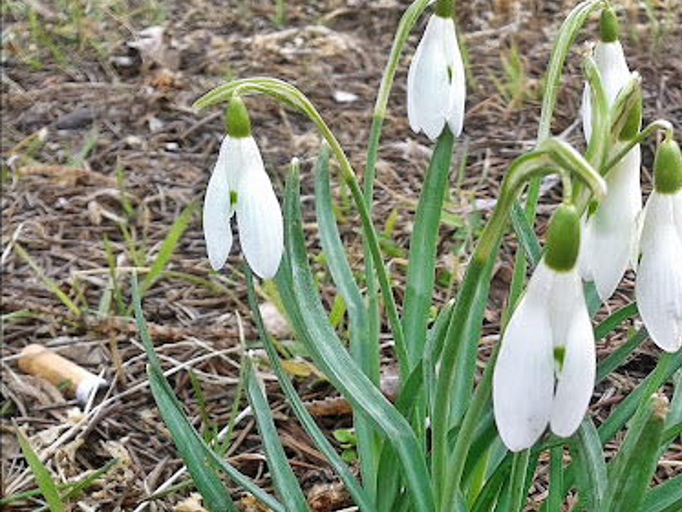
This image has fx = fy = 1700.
breadth of the snowdrop flower located at (547, 346): 0.014 metres.
width of the white flower petal located at (523, 375): 0.008 metres.
the snowdrop flower located at (547, 346) long side: 0.035 metres.
length of the white flower petal located at (523, 375): 0.024 metres.
camera-to-snowdrop flower located at (547, 346) distance: 0.244 metres.
